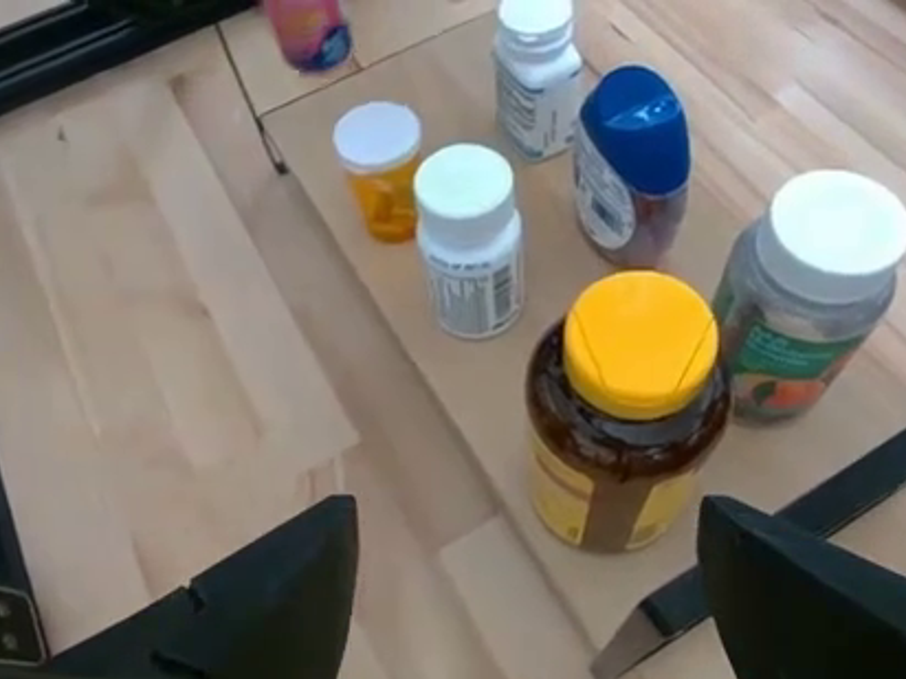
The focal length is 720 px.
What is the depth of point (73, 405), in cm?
43.7
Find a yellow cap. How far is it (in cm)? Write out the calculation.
Position in the image: (636, 407)
Edges: (564, 346), (717, 346)
Span in pixels = 717 - 564 = 153 px
Real span: about 4.6 cm
Depth = focal length * real span / span in pixels = 720 * 4.6 / 153 = 21.6 cm
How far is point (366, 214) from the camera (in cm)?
39.0
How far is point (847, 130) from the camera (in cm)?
48.5
